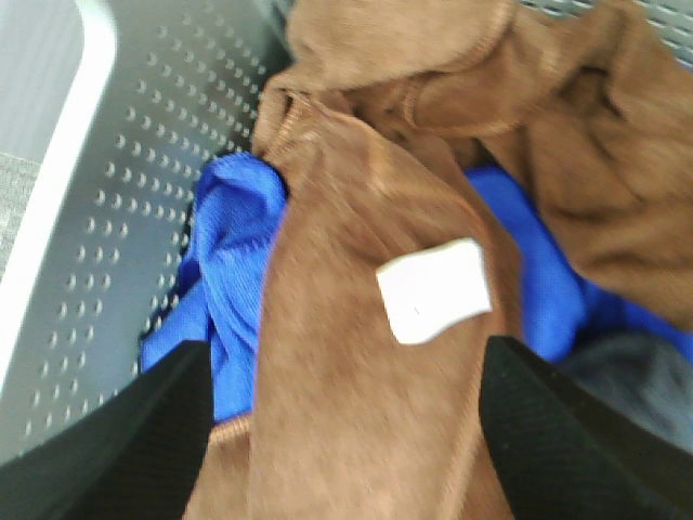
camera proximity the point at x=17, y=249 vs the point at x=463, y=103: The point at x=17, y=249
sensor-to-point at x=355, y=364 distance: 18.9 centimetres
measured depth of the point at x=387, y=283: 16.9 centimetres
